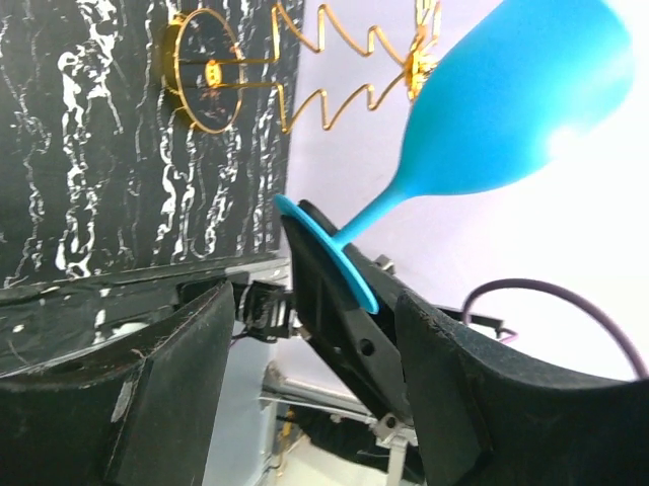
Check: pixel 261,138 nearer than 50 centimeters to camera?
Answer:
No
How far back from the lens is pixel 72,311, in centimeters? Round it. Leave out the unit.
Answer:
40
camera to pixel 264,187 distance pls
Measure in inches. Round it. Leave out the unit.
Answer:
30
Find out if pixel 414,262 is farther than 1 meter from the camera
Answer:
No
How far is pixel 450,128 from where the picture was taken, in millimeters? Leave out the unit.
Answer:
181
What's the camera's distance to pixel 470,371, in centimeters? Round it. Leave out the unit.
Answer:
8
